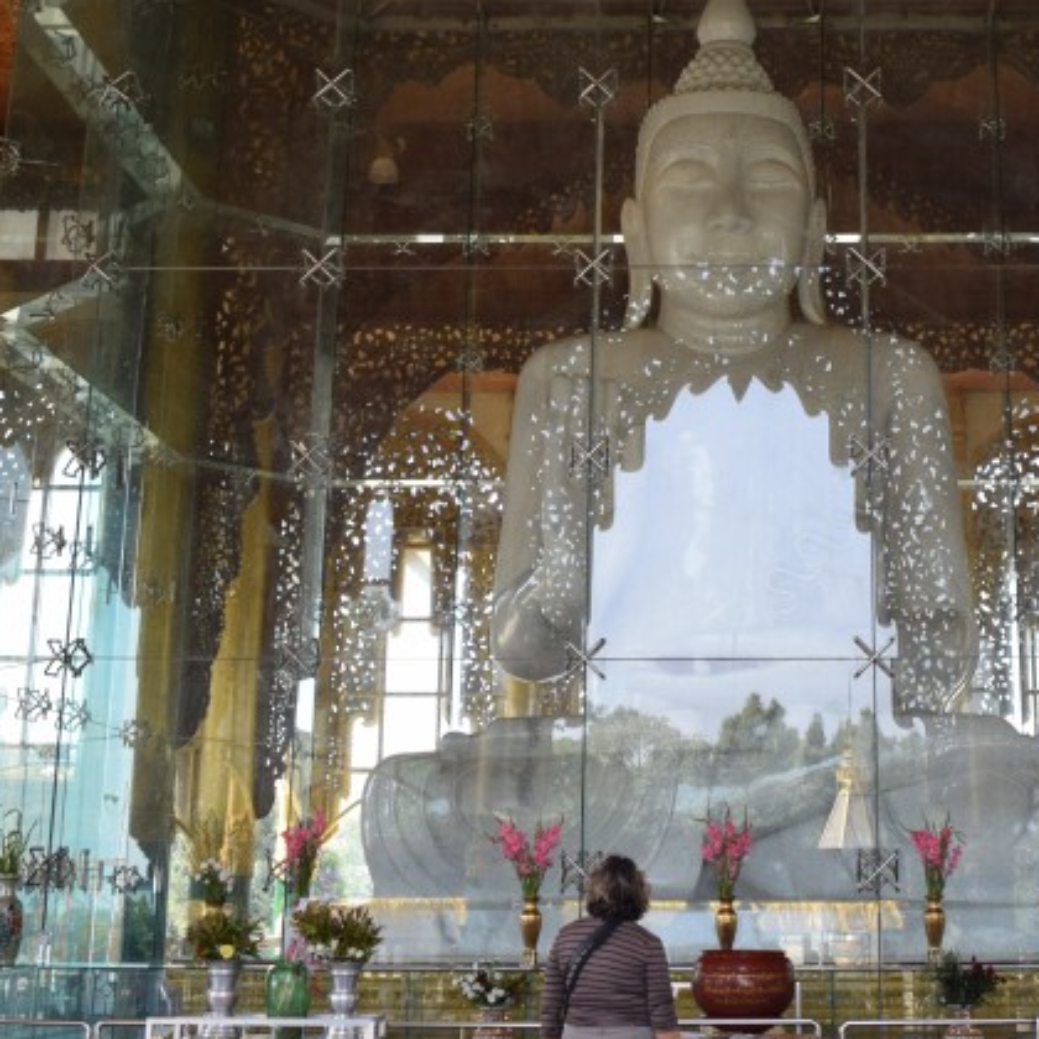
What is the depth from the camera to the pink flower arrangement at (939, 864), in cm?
652.7
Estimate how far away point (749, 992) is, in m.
5.51
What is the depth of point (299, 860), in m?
6.49
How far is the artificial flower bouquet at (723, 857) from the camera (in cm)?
635.5
